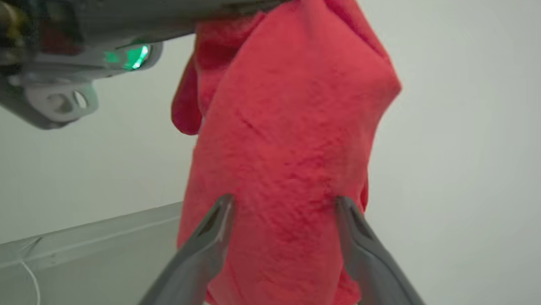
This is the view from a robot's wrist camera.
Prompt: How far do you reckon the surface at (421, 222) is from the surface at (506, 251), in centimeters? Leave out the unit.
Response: 17

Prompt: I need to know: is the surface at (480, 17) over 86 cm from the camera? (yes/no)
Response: No

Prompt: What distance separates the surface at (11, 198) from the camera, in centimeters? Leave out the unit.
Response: 55

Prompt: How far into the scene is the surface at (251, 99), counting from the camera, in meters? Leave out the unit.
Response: 0.11

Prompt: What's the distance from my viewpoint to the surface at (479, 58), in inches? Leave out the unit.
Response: 19

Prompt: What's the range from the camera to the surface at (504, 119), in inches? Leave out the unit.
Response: 17

